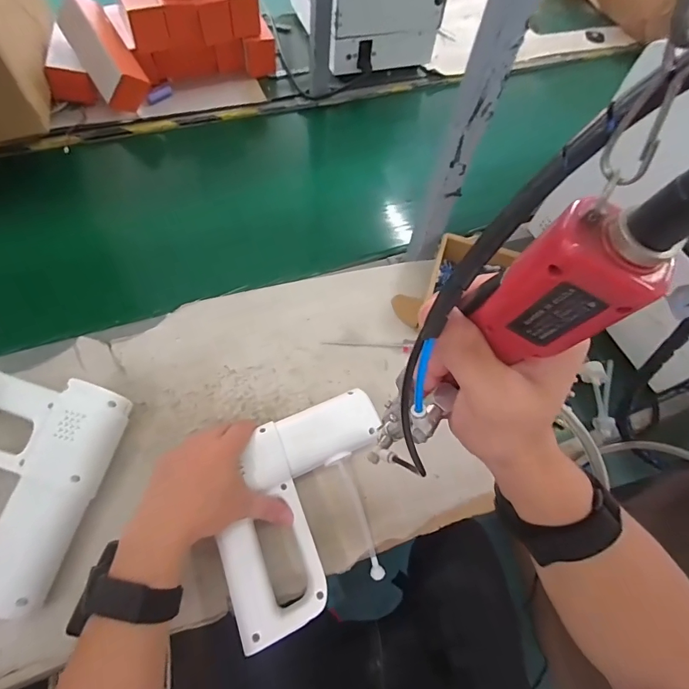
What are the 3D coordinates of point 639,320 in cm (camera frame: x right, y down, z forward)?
(37.0, -2.9, 53.5)

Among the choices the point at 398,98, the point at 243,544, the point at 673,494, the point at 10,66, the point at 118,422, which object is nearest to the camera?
the point at 243,544

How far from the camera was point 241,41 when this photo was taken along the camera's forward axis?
800 millimetres

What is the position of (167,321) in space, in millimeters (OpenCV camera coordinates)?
(-232, -29, 524)

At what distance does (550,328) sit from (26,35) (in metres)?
0.93

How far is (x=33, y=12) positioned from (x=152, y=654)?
1029 millimetres

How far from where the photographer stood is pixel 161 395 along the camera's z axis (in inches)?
18.97

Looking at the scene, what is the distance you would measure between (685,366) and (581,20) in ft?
3.33

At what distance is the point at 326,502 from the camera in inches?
17.60

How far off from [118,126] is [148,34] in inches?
6.48

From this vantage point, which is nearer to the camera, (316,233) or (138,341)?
(138,341)

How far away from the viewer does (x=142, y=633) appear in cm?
28.2

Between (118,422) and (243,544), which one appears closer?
(243,544)

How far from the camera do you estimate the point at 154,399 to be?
0.48 metres

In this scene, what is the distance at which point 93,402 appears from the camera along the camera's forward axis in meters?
0.41

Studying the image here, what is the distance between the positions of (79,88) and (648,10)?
3.901ft

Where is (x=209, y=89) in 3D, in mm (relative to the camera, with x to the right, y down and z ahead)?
(-270, -501, 809)

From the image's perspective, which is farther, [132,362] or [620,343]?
[620,343]

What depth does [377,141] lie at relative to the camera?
927mm

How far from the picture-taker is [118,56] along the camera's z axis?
692 millimetres

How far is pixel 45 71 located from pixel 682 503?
4.123ft

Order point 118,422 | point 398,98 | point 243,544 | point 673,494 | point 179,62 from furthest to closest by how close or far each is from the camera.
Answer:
1. point 398,98
2. point 179,62
3. point 673,494
4. point 118,422
5. point 243,544

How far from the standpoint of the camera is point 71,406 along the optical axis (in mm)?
405
